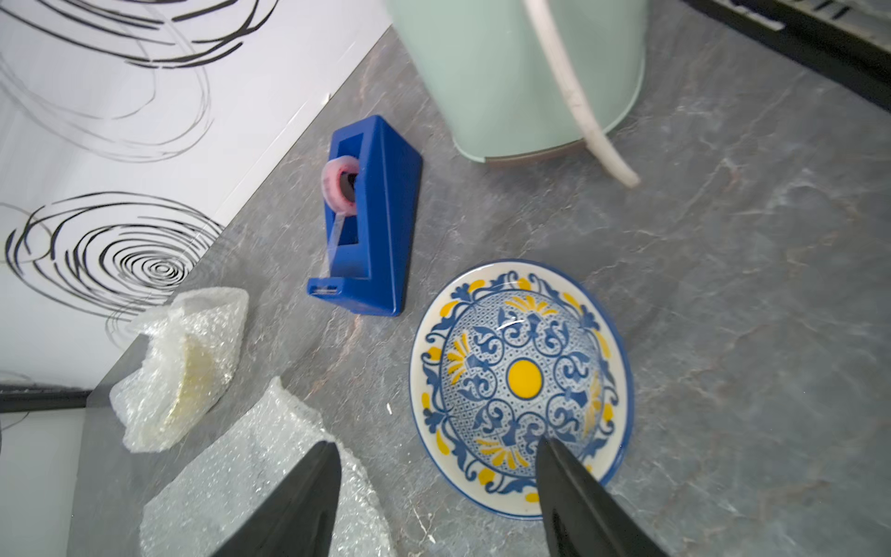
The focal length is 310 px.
Tell me how far the end effector's fingertips are from the bubble wrap seen at column 162, row 397. Use centimetres. Round it. Write numbers in words. forty-one centimetres
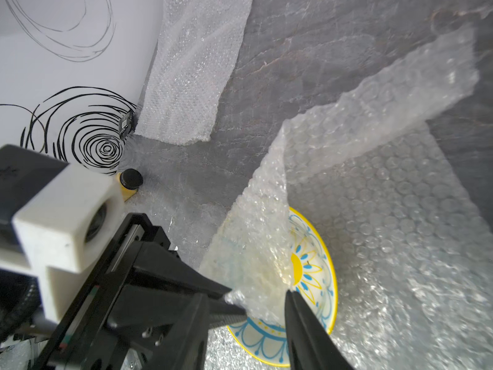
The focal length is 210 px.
Tell me how far the end effector's fingertips are from the bowl seen at column 261, row 337. Use centimetres. Round it. Write numbers in words. eleven centimetres
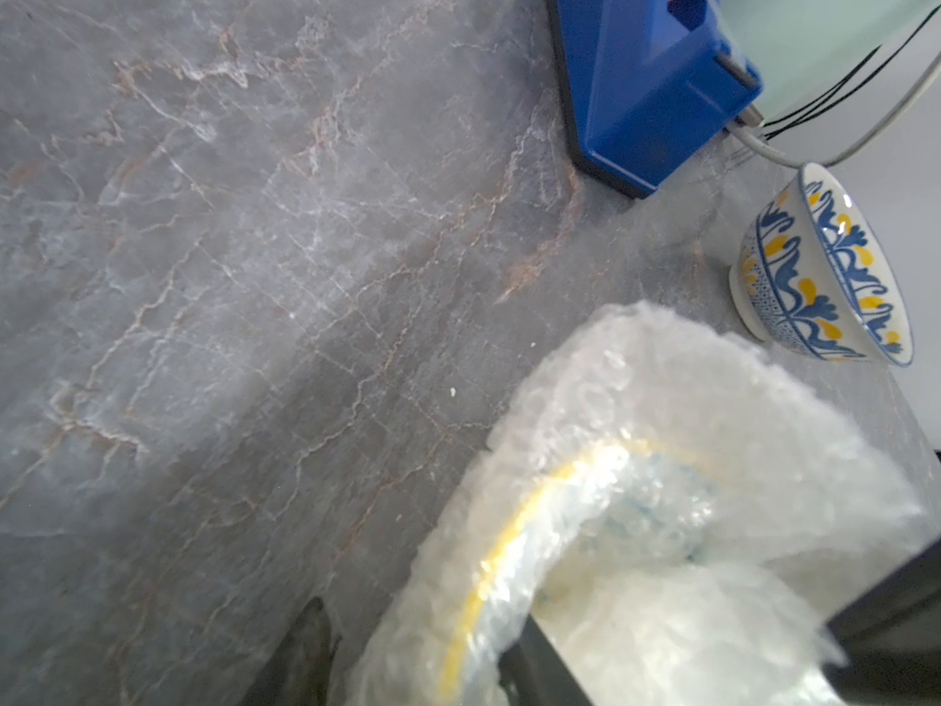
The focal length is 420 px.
Tell me how far the end effector's fingertips are from the blue-patterned bowl seen at column 817, row 298. Use centimetres. Round it. Write numbers in words. twenty-six centimetres
